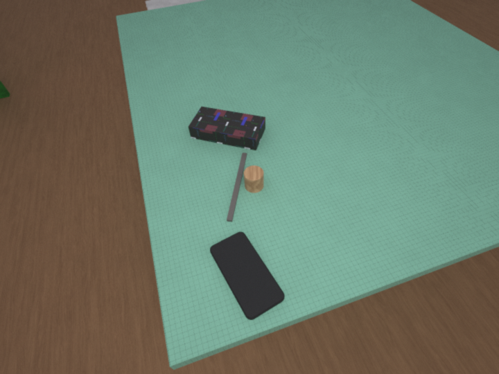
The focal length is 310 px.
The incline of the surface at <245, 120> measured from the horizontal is 0°.
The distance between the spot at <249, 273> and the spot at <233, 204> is 0.15 m.
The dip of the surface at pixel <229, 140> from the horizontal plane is 90°.
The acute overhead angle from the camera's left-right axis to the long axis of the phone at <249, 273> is 60°.
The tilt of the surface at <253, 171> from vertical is 90°.
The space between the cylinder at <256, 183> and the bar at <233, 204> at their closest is 0.01 m.
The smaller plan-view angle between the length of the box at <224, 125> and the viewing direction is 70°.
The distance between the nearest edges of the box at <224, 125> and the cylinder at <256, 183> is 0.08 m.
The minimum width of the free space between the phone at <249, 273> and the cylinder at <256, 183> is 0.09 m.
